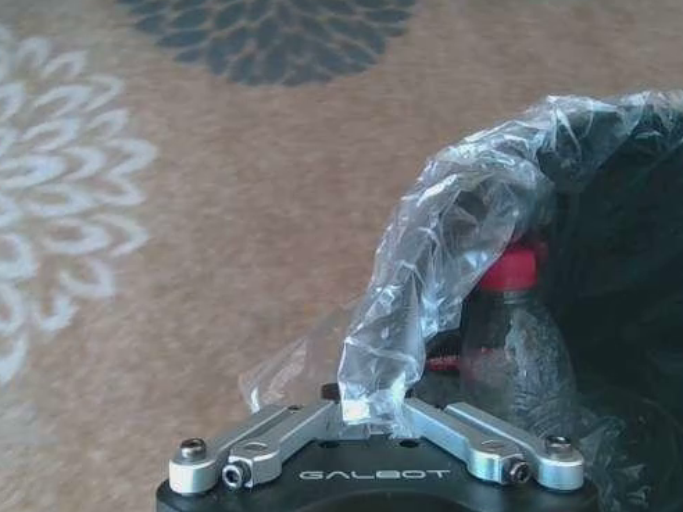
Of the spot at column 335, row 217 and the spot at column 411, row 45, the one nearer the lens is the spot at column 335, row 217.
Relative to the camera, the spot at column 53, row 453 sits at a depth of 41.3 centimetres.
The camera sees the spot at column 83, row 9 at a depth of 62.5 centimetres.
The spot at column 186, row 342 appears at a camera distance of 46.7 centimetres.
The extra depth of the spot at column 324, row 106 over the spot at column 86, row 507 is 21.0 centimetres.
